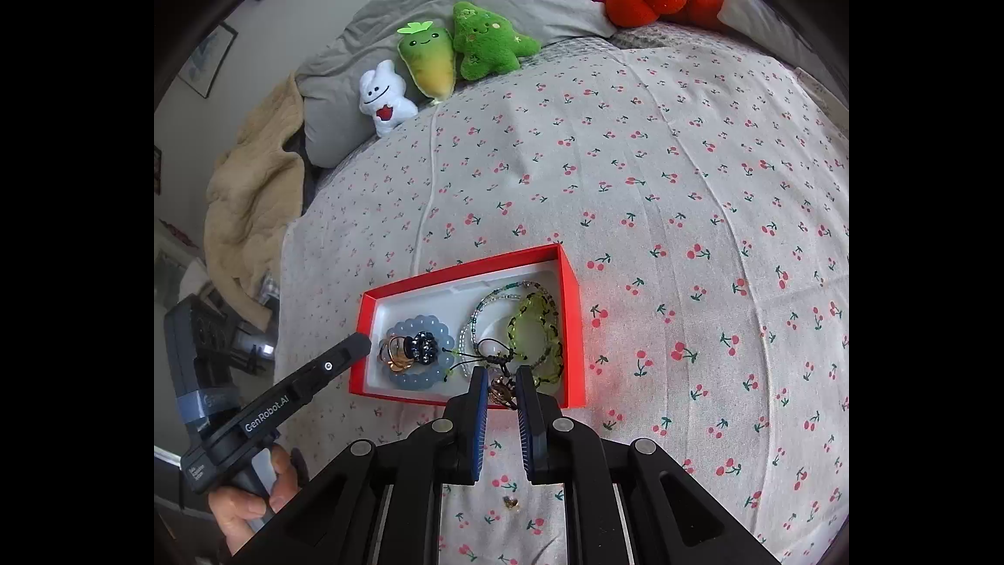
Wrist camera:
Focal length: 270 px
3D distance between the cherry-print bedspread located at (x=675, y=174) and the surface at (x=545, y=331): 18.8 centimetres
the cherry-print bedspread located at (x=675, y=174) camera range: 18.2 centimetres
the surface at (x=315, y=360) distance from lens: 14.1 centimetres
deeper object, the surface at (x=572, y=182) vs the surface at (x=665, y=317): the surface at (x=572, y=182)
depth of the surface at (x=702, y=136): 17.7 centimetres
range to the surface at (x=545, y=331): 15.3 centimetres
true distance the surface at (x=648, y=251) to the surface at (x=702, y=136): 16.8 centimetres
